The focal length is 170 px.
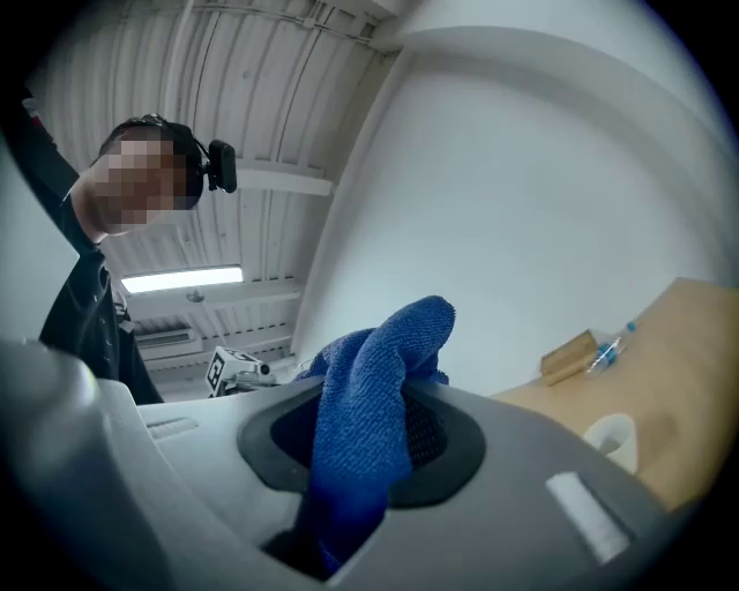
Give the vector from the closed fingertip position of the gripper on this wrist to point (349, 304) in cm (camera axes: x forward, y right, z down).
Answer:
(155.6, -18.3, 6.8)

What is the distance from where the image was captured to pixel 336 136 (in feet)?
4.155

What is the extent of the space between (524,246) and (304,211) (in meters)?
1.900

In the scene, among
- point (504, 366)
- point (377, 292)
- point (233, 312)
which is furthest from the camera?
point (233, 312)

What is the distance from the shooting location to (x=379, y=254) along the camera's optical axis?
4.096ft

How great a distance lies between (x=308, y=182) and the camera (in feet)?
4.209

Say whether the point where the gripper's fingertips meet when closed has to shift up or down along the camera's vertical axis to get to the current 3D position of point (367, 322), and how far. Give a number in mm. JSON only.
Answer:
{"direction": "down", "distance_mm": 210}

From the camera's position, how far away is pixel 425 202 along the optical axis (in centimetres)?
88.5

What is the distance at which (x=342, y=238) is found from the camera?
5.387 feet

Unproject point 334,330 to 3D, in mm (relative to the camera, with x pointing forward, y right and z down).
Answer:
(2042, -418, 471)

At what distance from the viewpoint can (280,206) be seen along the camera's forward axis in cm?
154.8

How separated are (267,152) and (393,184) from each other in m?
1.117

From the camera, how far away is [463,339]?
813 millimetres

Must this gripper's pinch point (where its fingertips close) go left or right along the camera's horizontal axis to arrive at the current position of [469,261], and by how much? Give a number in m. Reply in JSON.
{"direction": "right", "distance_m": 0.478}

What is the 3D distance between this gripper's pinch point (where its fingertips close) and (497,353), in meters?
0.856

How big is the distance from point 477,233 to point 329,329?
1899mm

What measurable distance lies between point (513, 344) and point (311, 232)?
211.3 cm

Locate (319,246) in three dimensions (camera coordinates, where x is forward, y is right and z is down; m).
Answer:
(1.802, -0.535, -0.485)

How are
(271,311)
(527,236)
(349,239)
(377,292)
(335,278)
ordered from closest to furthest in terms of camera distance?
1. (527,236)
2. (377,292)
3. (349,239)
4. (335,278)
5. (271,311)

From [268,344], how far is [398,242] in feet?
11.838

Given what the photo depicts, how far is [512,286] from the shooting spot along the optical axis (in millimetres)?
604

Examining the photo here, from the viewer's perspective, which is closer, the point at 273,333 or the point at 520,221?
the point at 520,221

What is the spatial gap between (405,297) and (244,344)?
10.839 feet

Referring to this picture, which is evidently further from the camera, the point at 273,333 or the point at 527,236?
the point at 273,333

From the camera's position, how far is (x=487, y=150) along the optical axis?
0.559 metres

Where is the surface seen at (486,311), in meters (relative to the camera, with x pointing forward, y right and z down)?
(0.706, 0.536, 0.089)

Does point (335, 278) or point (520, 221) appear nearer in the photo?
point (520, 221)
